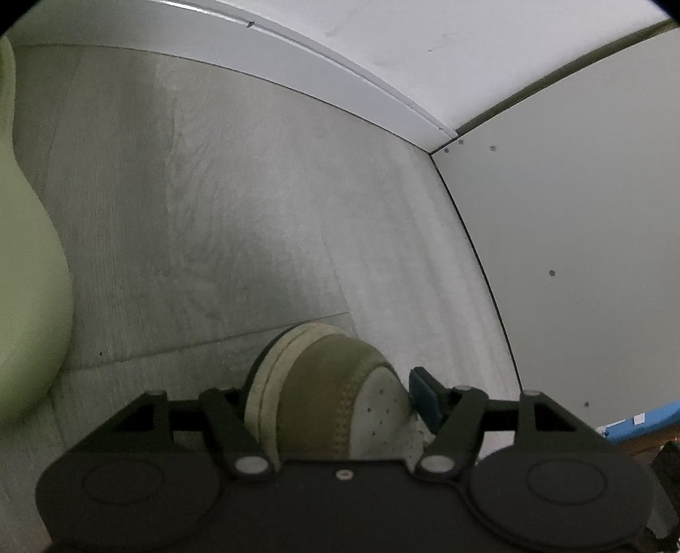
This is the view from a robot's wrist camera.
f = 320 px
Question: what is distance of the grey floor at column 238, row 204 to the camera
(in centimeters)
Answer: 19.2 cm.

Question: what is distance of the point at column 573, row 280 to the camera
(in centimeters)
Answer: 41.4 cm.

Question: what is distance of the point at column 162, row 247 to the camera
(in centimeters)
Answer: 14.4 cm.

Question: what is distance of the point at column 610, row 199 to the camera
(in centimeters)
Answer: 34.8 cm.

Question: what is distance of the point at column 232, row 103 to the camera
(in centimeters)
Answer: 22.6 cm.

